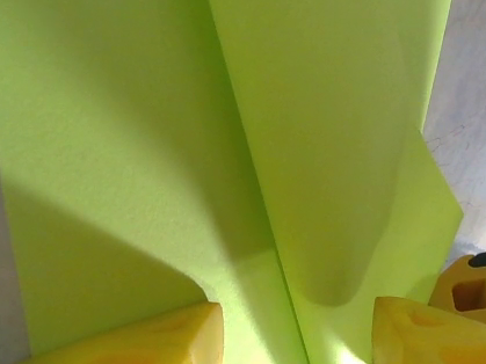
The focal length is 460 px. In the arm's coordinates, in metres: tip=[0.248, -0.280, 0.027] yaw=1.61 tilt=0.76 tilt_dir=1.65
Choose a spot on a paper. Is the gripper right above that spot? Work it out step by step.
Paper: at (111, 124)
Spot straight below the gripper: (259, 295)
Gap right in the image ≈ -0.025 m
Gap up in the image ≈ 0.047 m
Image right, in the arm's axes = (cos(yaw), sin(yaw)) = (cos(1.61), sin(1.61)) = (-0.039, 0.999)
Image up, in the arm's axes = (-sin(yaw), cos(yaw)) = (-0.999, -0.039)
Move = gap right × image right + gap up × image up = -0.025 × (-0.039, 0.999) + 0.047 × (-0.999, -0.039) = (-0.046, -0.027) m
Goal = tip + move = (0.248, -0.280) + (-0.046, -0.027) = (0.202, -0.307) m
Length of the move = √((-0.046)² + (-0.027)²) = 0.053 m
Lined up (within 0.02 m)? 0.053 ≥ 0.02, so no
